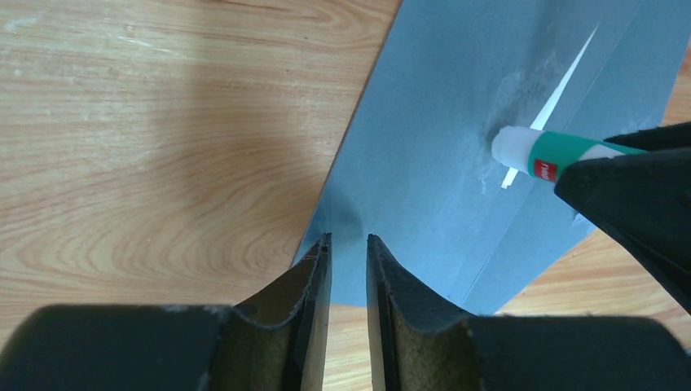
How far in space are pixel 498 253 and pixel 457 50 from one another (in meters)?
0.114

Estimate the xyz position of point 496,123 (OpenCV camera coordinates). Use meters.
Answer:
(0.065, -0.034, 0.158)

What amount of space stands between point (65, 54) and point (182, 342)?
0.106 metres

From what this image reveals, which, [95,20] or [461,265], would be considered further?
[461,265]

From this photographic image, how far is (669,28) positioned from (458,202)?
13.2 centimetres

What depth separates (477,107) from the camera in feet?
0.493

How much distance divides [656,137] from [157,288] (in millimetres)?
184

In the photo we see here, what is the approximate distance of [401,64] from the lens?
132 mm

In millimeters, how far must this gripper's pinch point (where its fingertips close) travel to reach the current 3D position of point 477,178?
69

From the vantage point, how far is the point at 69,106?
0.102 metres

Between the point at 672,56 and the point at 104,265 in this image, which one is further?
the point at 672,56

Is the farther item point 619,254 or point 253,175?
point 619,254

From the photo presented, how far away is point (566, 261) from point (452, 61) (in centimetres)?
16.6

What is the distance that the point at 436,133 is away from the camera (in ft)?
0.489

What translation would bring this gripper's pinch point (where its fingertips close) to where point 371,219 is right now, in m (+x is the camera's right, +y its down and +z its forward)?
(0.010, -0.008, 0.008)

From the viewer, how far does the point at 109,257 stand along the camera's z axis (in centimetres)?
12.4

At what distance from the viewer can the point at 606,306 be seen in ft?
0.900

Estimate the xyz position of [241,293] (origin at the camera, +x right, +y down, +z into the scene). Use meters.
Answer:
(-0.047, 0.040, 0.150)

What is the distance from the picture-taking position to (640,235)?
0.103 metres

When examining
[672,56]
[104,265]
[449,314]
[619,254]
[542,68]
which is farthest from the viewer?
[619,254]

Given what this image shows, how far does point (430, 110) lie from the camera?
0.472 feet

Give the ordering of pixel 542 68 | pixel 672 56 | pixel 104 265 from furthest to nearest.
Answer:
1. pixel 672 56
2. pixel 542 68
3. pixel 104 265

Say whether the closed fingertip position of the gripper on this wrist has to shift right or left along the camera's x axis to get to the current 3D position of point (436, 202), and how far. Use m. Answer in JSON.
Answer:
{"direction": "right", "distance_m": 0.041}

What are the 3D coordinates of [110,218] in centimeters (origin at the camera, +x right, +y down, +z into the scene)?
(-8.2, 0.7, 11.9)

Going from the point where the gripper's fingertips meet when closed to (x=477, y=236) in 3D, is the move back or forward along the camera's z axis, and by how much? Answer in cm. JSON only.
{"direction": "forward", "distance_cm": 3.5}

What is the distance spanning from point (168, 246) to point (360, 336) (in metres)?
0.108

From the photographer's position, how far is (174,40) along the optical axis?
0.342 feet
